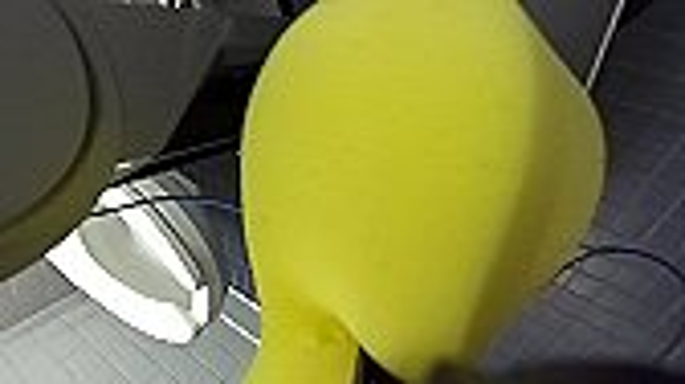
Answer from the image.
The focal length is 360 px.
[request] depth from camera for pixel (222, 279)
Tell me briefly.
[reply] Somewhere near 694 millimetres.
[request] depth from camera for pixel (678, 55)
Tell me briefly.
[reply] Somewhere near 530 millimetres.
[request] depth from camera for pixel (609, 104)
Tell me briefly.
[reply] Somewhere near 588 millimetres.
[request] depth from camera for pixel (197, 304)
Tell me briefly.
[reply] Somewhere near 714 millimetres.
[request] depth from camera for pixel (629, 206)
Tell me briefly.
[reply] Somewhere near 618 millimetres.
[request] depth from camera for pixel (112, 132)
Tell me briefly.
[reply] Somewhere near 130 millimetres.
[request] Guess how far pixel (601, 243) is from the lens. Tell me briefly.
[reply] Looks like 657 millimetres.
